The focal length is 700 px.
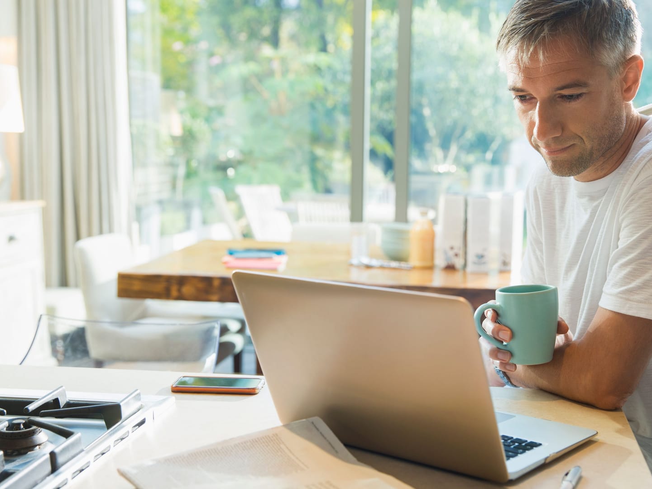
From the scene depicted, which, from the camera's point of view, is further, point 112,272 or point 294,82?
point 294,82

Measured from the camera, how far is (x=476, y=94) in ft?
13.6

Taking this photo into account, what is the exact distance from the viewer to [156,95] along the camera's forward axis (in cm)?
462

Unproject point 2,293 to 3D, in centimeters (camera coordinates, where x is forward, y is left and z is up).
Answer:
(322, 145, -22)

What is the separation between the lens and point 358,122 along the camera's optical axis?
4206 millimetres

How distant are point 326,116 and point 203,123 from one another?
825mm

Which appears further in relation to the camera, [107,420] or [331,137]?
[331,137]

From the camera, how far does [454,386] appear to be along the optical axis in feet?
2.19

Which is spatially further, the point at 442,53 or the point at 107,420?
the point at 442,53

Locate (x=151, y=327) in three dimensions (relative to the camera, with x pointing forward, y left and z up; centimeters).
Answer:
(147, 36, -17)

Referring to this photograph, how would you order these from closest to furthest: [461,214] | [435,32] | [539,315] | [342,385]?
[342,385]
[539,315]
[461,214]
[435,32]

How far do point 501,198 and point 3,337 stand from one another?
2.33 meters

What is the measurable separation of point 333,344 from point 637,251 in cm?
50

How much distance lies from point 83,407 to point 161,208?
400cm

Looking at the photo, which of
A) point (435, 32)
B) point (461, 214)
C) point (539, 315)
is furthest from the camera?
point (435, 32)

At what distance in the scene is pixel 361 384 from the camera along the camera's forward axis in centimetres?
75

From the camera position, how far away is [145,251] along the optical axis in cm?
474

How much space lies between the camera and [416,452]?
0.76 metres

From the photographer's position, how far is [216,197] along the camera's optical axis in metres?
4.54

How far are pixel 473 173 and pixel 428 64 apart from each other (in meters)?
0.70

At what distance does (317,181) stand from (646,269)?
355 cm

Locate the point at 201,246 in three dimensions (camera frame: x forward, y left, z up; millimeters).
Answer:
(2920, 512, -8)

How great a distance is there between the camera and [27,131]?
4.41 meters
